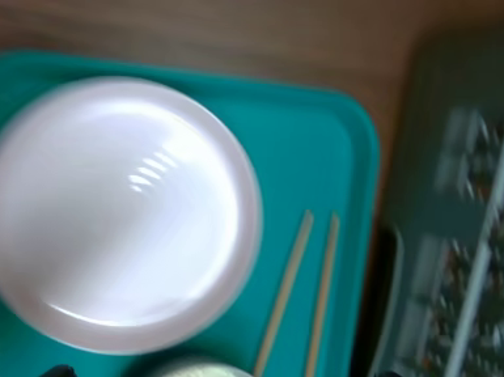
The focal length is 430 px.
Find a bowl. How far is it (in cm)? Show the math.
Pixel: (115, 203)
Edges: (117, 77), (117, 354)
Size in pixels = 354 - 77 = 277 px
Physical size ≈ 19.1 cm
Depth = focal length * physical size / size in pixels = 430 * 19.1 / 277 = 29.6 cm
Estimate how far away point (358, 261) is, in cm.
36.9
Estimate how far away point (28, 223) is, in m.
0.287
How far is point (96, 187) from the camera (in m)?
0.297
